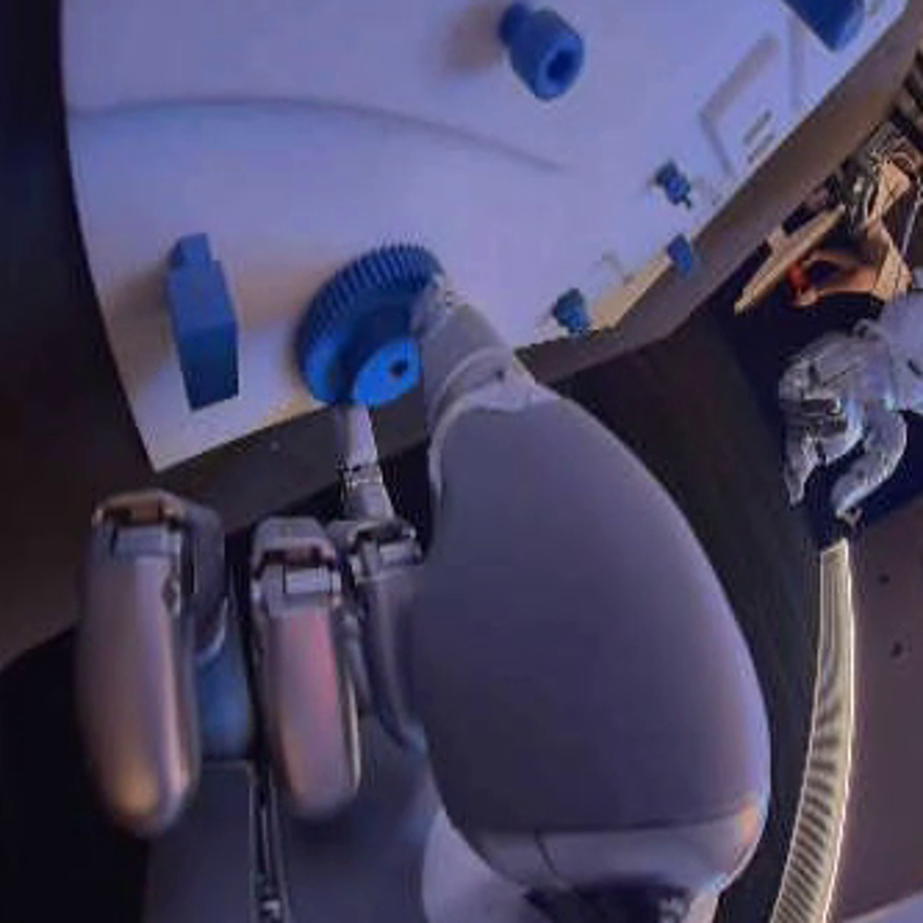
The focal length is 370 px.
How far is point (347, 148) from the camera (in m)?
0.07
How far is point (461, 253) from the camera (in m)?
0.13
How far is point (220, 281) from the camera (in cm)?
6.7
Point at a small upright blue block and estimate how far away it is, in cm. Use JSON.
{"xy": [206, 320], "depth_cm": 6.3}
